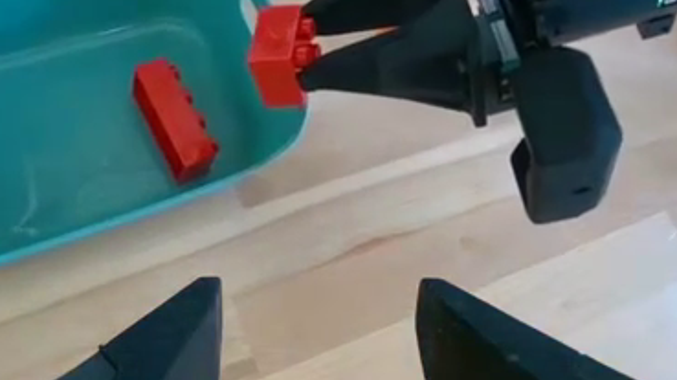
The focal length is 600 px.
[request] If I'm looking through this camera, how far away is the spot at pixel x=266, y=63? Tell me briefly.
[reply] Somewhere near 26.5 centimeters.
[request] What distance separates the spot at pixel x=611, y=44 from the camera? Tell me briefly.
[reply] The depth is 49.9 centimeters.
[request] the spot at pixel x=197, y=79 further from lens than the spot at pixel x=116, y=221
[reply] yes
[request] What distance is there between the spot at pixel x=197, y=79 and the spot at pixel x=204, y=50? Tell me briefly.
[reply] I'd say 2.0 centimeters.
